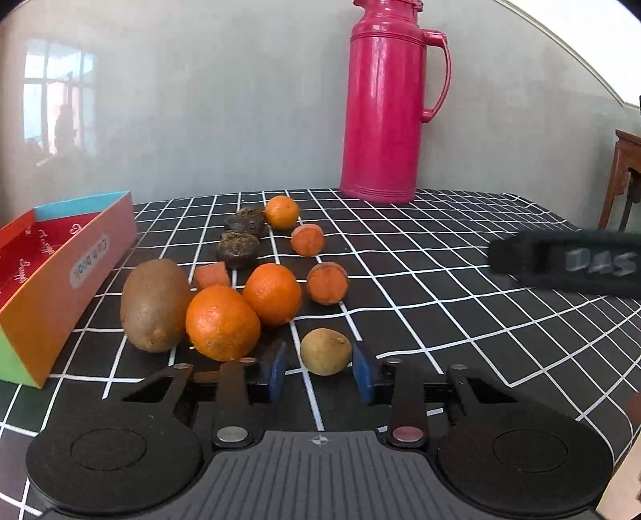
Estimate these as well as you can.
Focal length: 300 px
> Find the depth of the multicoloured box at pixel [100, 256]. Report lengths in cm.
21.0 cm
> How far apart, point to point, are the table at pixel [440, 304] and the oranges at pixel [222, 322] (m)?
0.163 m
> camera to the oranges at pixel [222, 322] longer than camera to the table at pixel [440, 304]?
No
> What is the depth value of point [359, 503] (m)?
0.040 m
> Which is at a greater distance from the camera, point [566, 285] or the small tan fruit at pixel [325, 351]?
The small tan fruit at pixel [325, 351]
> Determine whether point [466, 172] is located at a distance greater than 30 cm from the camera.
Yes
